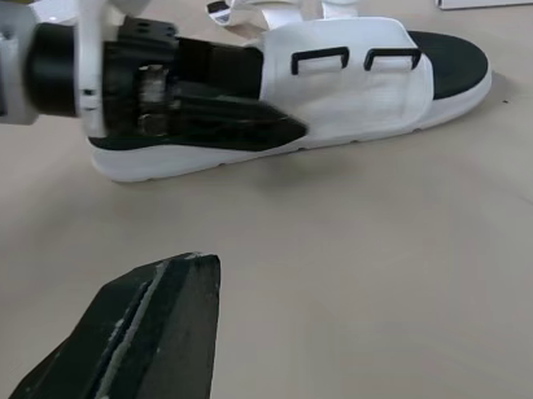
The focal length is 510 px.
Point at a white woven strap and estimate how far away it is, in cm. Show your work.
Location: (353, 78)
Opposite edges: (262, 81), (432, 77)
Size in pixels = √((432 - 262)² + (81 - 77)²) = 170 px
Actual size ≈ 10.1 cm
Distance from the camera = focal length × actual size / size in pixels = 510 × 10.1 / 170 = 30.3 cm
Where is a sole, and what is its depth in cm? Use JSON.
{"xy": [153, 162], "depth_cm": 29.4}
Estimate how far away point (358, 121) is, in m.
0.305
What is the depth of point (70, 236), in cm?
26.7
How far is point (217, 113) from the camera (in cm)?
26.2
